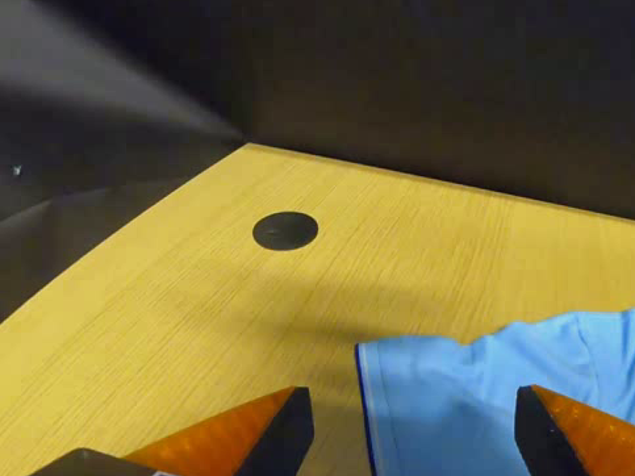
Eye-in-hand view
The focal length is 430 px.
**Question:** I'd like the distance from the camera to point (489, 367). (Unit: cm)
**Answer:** 21.1 cm

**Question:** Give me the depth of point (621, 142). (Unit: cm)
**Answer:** 23.4 cm

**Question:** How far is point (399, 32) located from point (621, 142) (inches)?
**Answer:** 7.1 in

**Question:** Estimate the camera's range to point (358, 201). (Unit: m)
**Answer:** 0.331 m

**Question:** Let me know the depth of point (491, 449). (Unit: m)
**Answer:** 0.169 m

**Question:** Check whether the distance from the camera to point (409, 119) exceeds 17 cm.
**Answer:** Yes

